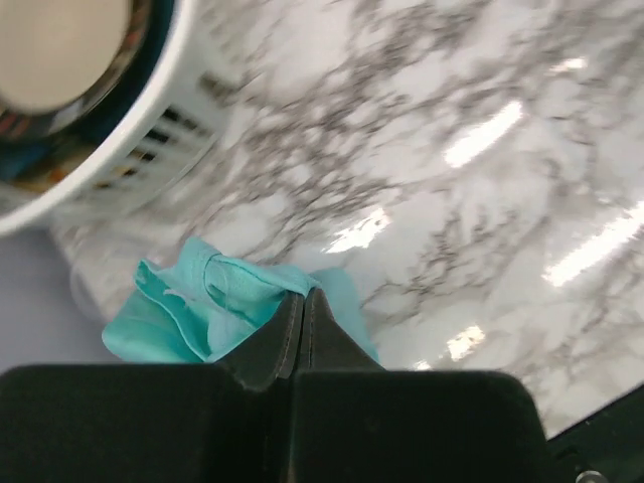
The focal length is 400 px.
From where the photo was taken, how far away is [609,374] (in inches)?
14.44

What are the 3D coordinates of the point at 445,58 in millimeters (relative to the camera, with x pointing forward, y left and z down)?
(393, -121, -188)

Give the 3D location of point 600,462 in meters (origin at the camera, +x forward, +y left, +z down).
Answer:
(0.369, -0.260, 0.204)

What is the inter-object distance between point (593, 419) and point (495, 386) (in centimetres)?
44.2

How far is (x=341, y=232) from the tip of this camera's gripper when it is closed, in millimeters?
267

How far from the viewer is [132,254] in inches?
18.09

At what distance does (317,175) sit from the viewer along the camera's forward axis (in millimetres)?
418

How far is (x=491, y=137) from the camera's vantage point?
385 millimetres

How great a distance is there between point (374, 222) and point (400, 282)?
6.6 cm

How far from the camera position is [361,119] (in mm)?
409

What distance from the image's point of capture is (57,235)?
481 mm

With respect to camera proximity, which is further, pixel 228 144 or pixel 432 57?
pixel 228 144

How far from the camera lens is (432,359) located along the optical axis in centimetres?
39.7

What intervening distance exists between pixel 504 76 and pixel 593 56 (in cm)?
8.0

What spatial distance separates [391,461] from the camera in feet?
0.09

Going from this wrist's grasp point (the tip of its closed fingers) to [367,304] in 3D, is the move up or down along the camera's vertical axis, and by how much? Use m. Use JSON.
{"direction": "down", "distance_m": 0.041}

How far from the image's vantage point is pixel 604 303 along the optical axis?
36.7 cm

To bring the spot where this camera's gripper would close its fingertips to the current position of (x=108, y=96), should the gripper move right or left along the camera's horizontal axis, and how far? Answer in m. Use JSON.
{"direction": "left", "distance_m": 0.164}

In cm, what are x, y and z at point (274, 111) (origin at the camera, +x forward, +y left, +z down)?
(42.7, 5.5, -14.7)

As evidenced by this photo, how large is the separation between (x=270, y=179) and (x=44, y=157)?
20.3 cm

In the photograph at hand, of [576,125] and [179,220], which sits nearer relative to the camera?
[576,125]

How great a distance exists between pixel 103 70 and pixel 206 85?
84mm

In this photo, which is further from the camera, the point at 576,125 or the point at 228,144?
the point at 228,144

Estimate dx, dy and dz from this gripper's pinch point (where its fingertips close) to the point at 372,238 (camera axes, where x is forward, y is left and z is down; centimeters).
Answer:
(25.8, -5.6, -2.6)
